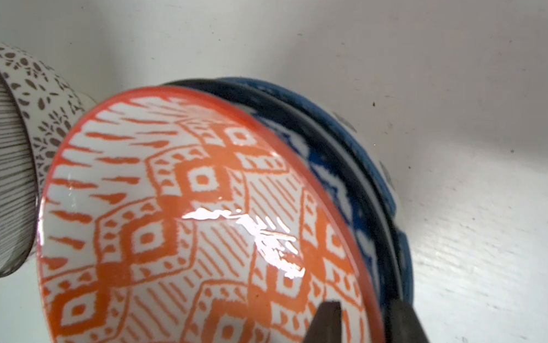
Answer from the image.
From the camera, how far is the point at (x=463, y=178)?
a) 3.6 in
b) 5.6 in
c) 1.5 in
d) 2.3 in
b) 5.6 in
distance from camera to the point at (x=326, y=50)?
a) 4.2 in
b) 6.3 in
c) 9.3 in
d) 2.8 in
b) 6.3 in
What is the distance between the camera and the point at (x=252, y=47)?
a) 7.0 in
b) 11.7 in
a) 7.0 in
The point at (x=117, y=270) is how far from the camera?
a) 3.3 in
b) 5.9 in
b) 5.9 in
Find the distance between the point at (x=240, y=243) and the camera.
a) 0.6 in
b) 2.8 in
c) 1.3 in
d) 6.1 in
d) 6.1 in
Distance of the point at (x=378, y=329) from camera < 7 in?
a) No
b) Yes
b) Yes
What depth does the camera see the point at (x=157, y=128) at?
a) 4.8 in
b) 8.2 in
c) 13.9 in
a) 4.8 in
